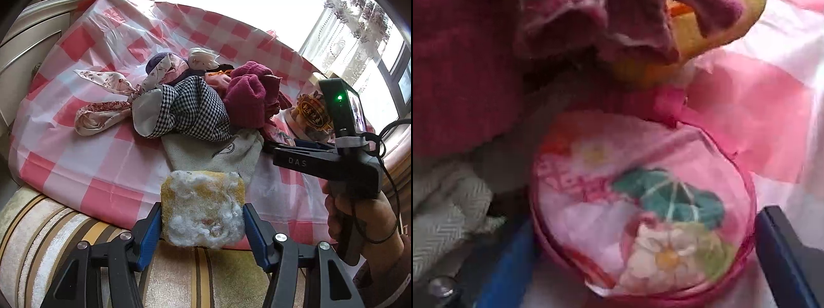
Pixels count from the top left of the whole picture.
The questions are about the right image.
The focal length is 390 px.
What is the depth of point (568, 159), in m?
0.111
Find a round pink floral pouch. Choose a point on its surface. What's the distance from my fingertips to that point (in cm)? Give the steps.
Where the fingertips would meet: at (652, 219), depth ≈ 12.9 cm
Round pink floral pouch: at (644, 217), depth ≈ 10.3 cm
Forward = object depth - fingertip depth = 10.3 - 12.9 = -2.6 cm
Right of the fingertips ≈ -0.2 cm
Down from the fingertips ≈ -0.8 cm
Straight-line distance = sqrt(forward^2 + right^2 + down^2) = sqrt((-2.6)^2 + (-0.2)^2 + (-0.8)^2) = 2.7 cm
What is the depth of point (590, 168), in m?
0.110
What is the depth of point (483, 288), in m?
0.074
